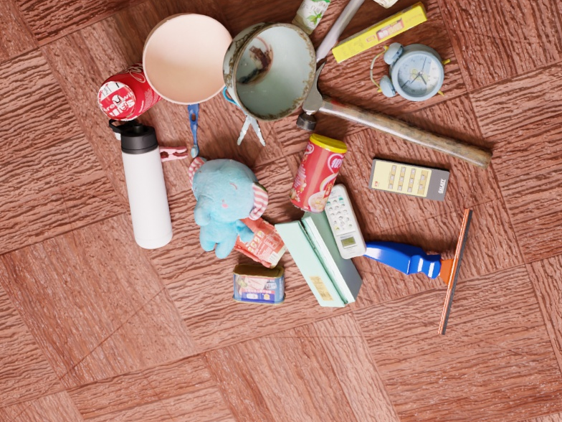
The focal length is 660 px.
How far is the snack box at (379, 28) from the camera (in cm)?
103.0
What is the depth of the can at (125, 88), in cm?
108.2
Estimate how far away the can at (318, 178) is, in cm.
112.5
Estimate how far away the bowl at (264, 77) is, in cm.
105.4
